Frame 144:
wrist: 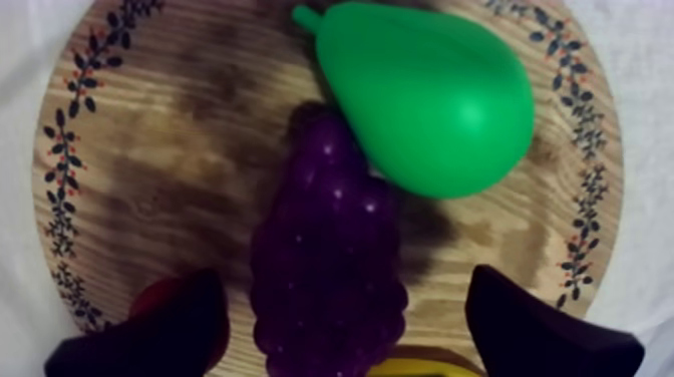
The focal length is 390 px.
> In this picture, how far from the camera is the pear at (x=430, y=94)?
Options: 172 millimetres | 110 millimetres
110 millimetres
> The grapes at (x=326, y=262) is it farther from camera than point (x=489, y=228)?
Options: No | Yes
No
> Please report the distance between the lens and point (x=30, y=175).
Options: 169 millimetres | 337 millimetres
169 millimetres
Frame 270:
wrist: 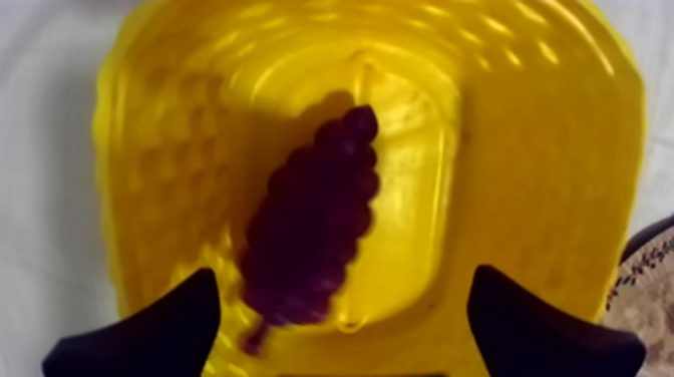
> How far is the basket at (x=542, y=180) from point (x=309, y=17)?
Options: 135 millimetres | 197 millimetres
135 millimetres
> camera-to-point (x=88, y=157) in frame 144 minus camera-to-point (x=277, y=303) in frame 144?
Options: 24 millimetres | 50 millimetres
24 millimetres
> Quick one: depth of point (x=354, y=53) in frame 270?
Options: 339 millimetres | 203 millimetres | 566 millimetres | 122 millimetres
203 millimetres
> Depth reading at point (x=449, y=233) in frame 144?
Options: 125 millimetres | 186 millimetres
186 millimetres
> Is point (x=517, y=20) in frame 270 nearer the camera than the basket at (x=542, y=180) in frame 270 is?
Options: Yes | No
Yes
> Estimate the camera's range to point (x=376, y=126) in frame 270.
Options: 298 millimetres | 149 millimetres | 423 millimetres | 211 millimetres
211 millimetres
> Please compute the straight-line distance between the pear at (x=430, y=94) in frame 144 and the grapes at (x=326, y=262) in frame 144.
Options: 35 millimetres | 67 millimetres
67 millimetres
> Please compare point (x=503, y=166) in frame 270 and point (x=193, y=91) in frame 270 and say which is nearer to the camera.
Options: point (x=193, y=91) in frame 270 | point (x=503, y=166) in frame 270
point (x=193, y=91) in frame 270
